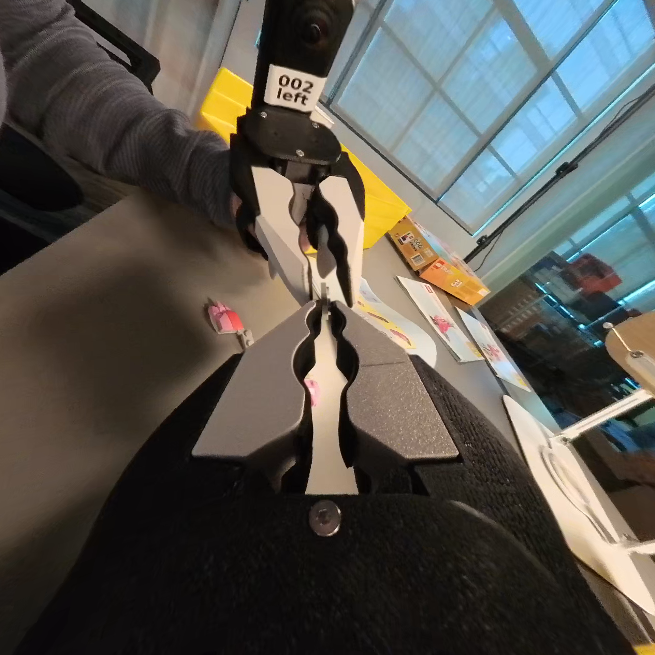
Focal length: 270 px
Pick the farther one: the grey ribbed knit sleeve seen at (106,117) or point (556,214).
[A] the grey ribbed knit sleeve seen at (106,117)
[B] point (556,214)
[B] point (556,214)
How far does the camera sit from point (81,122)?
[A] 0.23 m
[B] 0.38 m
[A] 0.23 m
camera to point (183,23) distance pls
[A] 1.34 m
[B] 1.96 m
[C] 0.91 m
[B] 1.96 m
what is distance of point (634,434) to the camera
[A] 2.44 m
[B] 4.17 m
[B] 4.17 m
